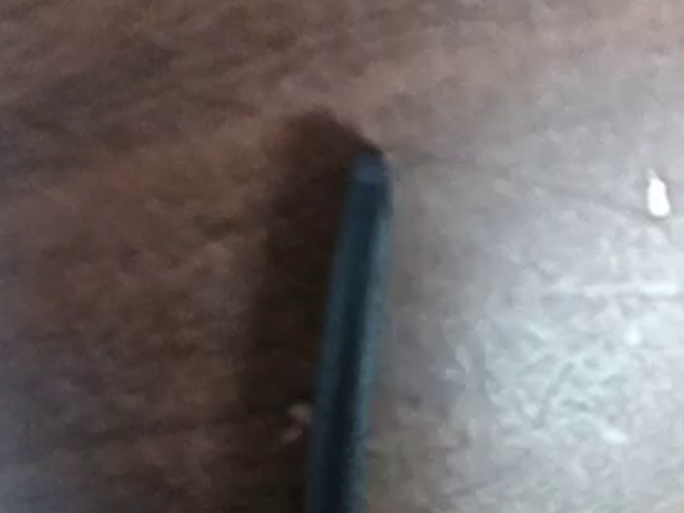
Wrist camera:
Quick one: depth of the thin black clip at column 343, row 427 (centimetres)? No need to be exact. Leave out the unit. 8
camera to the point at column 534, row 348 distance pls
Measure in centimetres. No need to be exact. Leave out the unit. 8
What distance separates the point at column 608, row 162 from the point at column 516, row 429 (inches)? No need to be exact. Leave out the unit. 1
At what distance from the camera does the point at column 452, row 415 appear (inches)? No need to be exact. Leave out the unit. 3
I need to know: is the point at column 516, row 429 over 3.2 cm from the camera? Yes
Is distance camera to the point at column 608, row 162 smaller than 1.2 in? No
